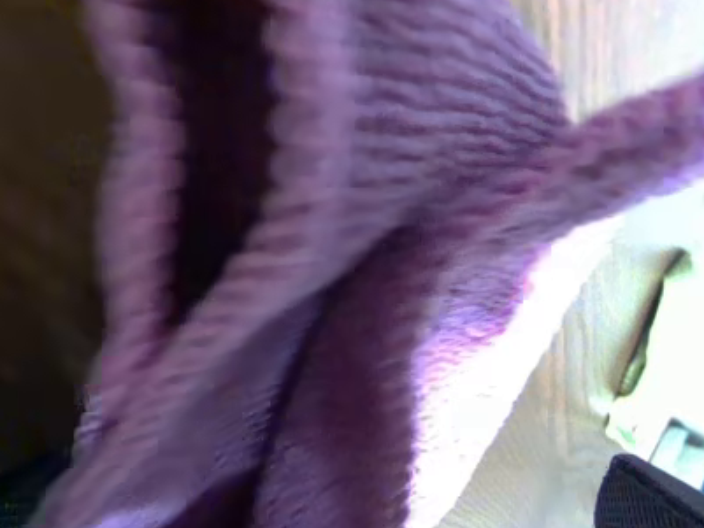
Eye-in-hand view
The photo places pixel (699, 472) at a depth of 1222 mm.
The photo places pixel (476, 509) at a depth of 322 mm.
The photo places pixel (64, 23) at a depth of 71 mm.
The photo places pixel (51, 35) at a depth of 70 mm.
The photo places pixel (689, 281) at a depth of 510 mm.
